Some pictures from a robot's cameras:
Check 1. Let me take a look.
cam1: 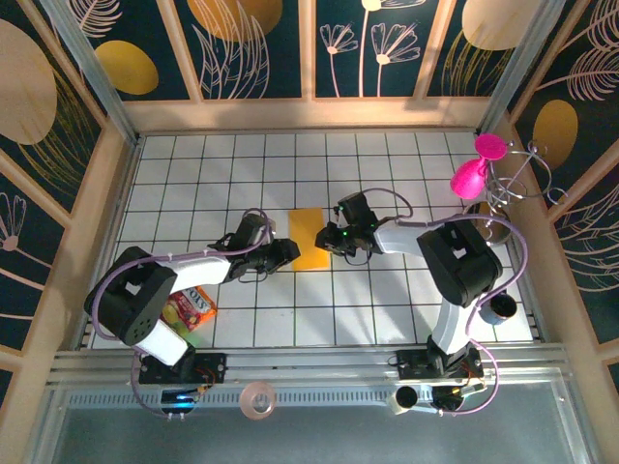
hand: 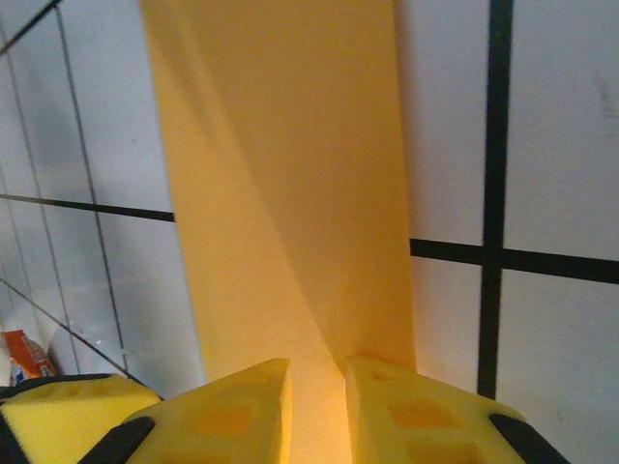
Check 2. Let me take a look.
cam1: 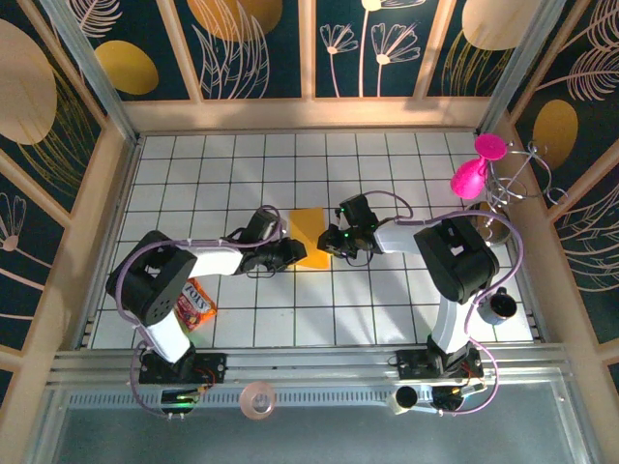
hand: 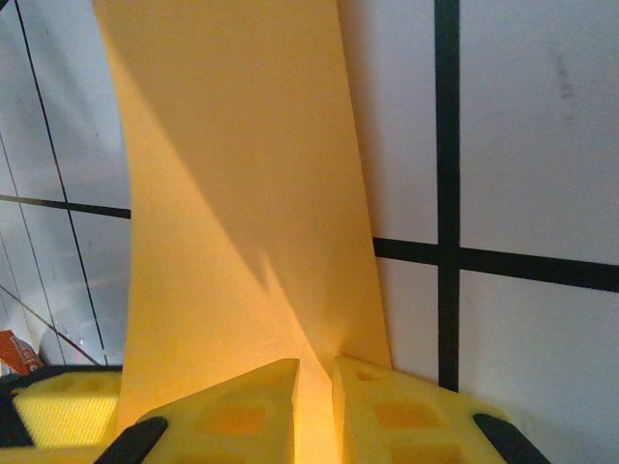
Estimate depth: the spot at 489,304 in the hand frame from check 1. 3.0 inches
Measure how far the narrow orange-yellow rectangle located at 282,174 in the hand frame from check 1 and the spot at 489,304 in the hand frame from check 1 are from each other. 2.4 inches
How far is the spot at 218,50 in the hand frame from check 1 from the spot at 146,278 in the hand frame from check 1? 4.4 inches
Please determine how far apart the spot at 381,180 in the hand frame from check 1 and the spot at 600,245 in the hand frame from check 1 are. 1.7 inches
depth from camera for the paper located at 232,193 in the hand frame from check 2 4.0 inches
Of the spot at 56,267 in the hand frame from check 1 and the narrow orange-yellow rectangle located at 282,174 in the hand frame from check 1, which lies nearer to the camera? the narrow orange-yellow rectangle located at 282,174 in the hand frame from check 1
